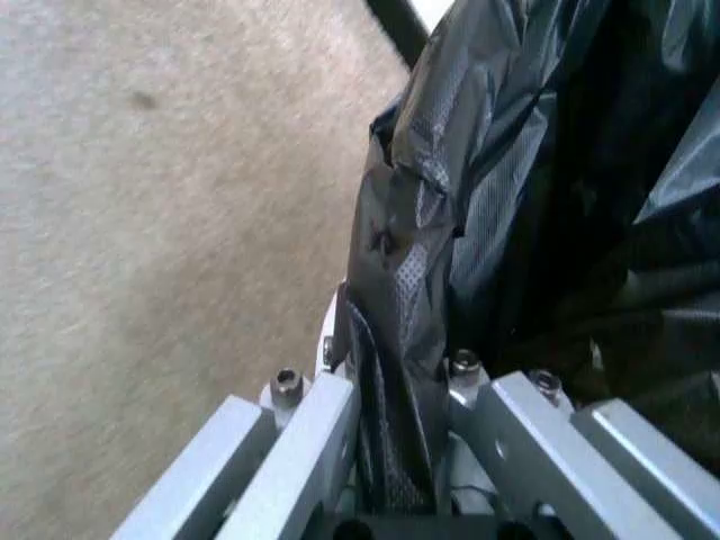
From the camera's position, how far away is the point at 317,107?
1.431ft

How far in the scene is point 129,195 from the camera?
29.9cm

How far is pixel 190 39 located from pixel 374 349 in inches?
14.00

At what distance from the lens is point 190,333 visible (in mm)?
311

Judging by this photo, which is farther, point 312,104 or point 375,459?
point 312,104

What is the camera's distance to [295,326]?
373mm

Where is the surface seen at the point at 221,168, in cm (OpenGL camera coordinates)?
(-13.2, 7.5, -35.1)

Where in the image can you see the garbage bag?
(406, 282)

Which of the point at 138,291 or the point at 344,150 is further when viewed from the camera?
the point at 344,150

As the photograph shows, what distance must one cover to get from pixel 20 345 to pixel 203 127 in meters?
0.191

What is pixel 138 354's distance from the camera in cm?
28.4

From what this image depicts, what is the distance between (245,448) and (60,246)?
0.906ft

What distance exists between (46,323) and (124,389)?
6.1cm

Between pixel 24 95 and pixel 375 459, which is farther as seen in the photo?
pixel 24 95

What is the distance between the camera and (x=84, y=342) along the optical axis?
265mm

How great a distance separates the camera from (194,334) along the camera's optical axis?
0.313 m

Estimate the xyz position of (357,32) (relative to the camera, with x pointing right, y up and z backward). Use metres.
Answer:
(-0.001, 0.246, -0.496)

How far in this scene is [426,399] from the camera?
8.8 cm
